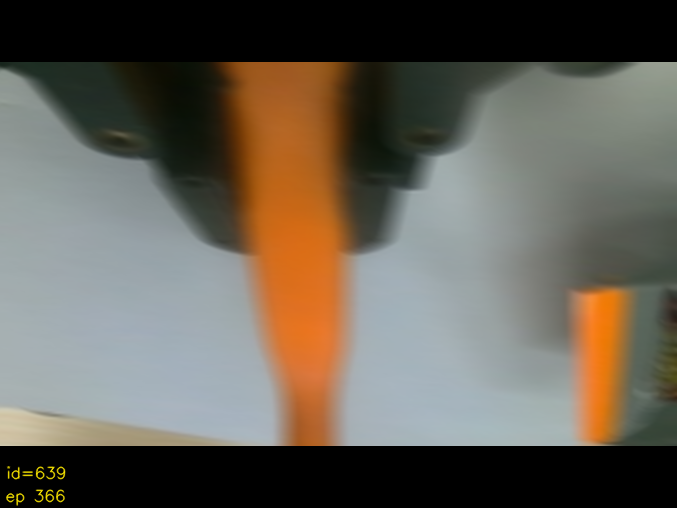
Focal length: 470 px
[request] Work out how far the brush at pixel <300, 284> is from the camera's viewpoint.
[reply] 12.0 centimeters
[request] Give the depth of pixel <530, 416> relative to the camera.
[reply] 38.8 centimeters
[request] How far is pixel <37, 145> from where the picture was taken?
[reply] 18.0 centimeters
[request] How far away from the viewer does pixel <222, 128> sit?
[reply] 8.1 centimeters
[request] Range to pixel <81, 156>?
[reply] 18.5 centimeters
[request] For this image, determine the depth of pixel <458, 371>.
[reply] 32.6 centimeters
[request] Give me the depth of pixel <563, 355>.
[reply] 32.6 centimeters
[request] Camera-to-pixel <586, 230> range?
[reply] 24.3 centimeters
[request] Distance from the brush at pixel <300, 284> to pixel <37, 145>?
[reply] 13.2 centimeters
